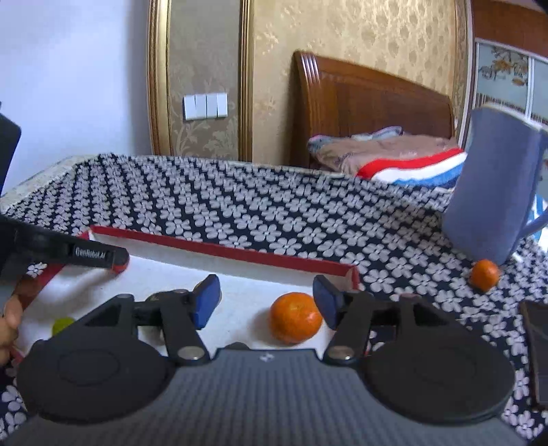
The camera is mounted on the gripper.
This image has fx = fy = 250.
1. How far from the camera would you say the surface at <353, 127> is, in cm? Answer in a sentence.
The z-distance from the camera to the surface at <353, 127> is 120.8 cm.
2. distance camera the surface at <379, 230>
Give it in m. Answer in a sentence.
From the viewpoint of this photo, the surface at <379, 230> is 0.355 m away.
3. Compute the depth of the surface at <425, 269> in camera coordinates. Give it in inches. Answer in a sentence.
Relative to the camera, the surface at <425, 269> sits at a depth of 11.0 in.
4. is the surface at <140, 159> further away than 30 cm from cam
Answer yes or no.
Yes
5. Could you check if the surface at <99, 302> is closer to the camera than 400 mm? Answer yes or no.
Yes
